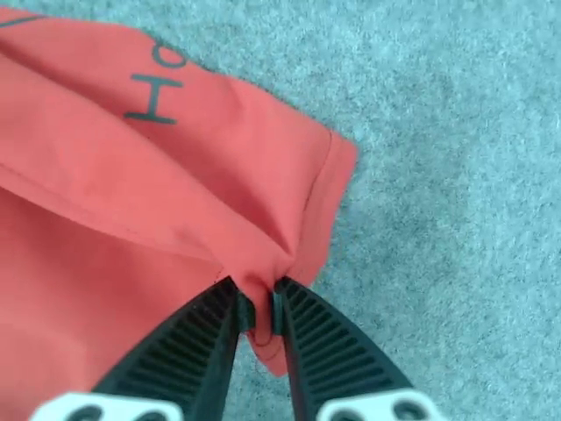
Q: I'd like the distance from the camera to the surface at [405, 82]. Report lengths in cm. Tell me briefly.
A: That's 19.3 centimeters.
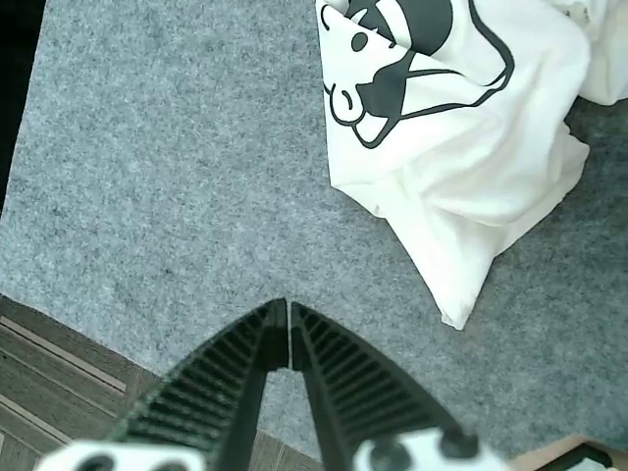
Q: I'd like the distance from the camera to the surface at [69, 317]. Report lengths in cm. Tell me briefly.
A: That's 35.0 centimeters.
